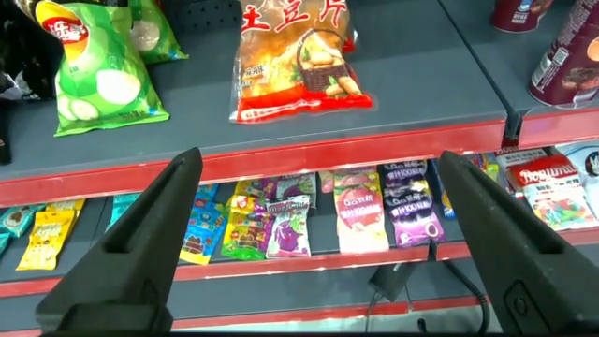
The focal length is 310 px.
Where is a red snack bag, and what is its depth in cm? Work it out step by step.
Pixel: (546, 177)
Opposite edges: (536, 159), (564, 229)
Size in the image = sqrt((564 - 536)**2 + (229 - 159)**2) = 75 px
True size ~ 16.6 cm
Distance = focal length * true size / size in the image = 310 * 16.6 / 75 = 68.6 cm
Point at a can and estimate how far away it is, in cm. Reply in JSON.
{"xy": [517, 17], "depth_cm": 41.9}
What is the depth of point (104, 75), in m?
0.389
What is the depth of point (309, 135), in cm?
37.8
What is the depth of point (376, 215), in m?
0.726
